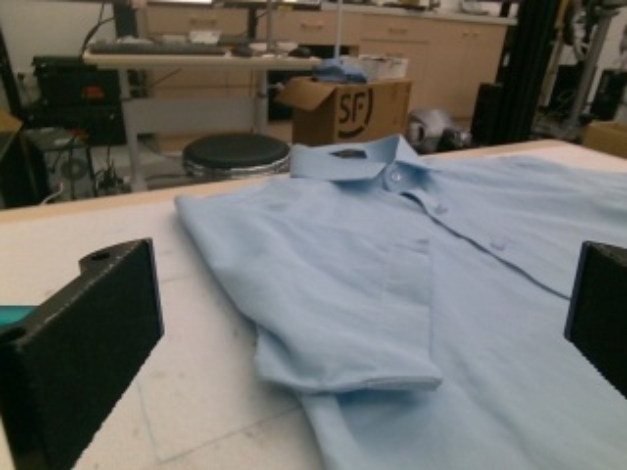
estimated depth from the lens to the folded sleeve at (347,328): 22.0 cm.
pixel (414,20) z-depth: 288.9 cm.
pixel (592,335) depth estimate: 8.9 cm.
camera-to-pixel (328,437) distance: 17.1 cm.
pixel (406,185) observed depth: 43.2 cm.
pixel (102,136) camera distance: 251.2 cm.
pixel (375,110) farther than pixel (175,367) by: 171.7 cm.
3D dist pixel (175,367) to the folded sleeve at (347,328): 8.9 cm.
